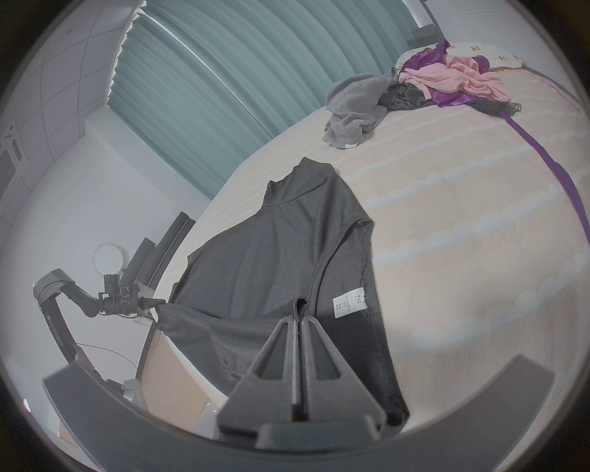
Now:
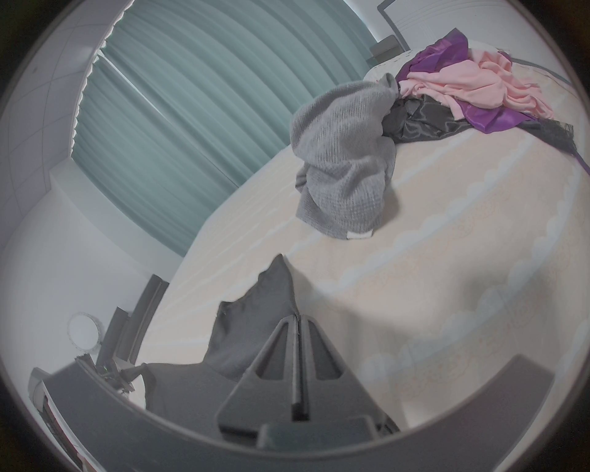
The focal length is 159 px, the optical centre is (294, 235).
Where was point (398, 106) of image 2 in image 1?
[394, 88]
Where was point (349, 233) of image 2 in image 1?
[346, 145]
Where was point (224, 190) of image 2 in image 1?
[259, 141]
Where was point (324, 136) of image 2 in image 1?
[341, 101]
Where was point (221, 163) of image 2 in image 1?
[260, 116]
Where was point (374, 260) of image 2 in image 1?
[353, 152]
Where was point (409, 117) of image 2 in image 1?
[398, 95]
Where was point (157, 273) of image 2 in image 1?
[185, 211]
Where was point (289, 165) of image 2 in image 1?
[322, 119]
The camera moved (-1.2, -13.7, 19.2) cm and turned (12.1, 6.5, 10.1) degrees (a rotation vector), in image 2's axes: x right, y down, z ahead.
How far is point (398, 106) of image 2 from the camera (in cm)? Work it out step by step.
Same point in image 1: (394, 88)
Lens distortion: too large to triangulate
Estimated depth: about 18.7 cm
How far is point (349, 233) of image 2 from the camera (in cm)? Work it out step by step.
Same point in image 1: (346, 145)
Lens distortion: too large to triangulate
Estimated depth: about 15.7 cm
